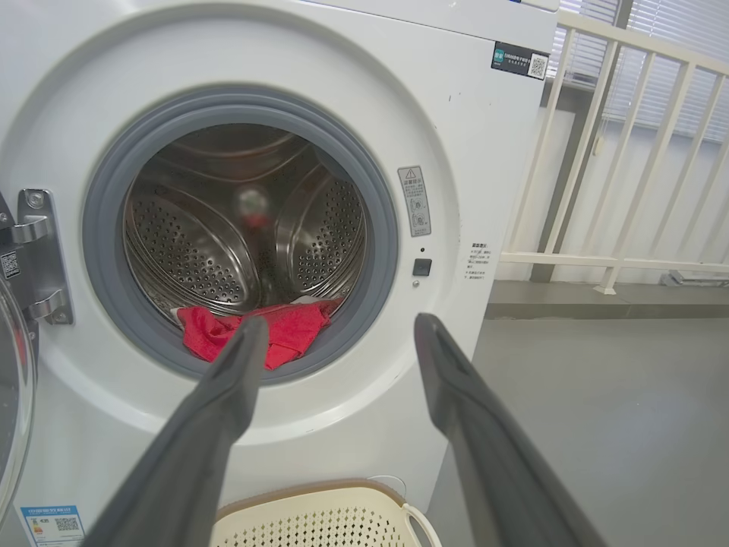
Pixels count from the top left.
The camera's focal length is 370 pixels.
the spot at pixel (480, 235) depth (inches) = 16.6
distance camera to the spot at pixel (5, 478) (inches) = 8.5
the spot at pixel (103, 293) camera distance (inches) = 14.2
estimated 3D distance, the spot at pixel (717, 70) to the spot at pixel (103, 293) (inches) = 80.5
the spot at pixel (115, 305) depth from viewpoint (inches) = 14.5
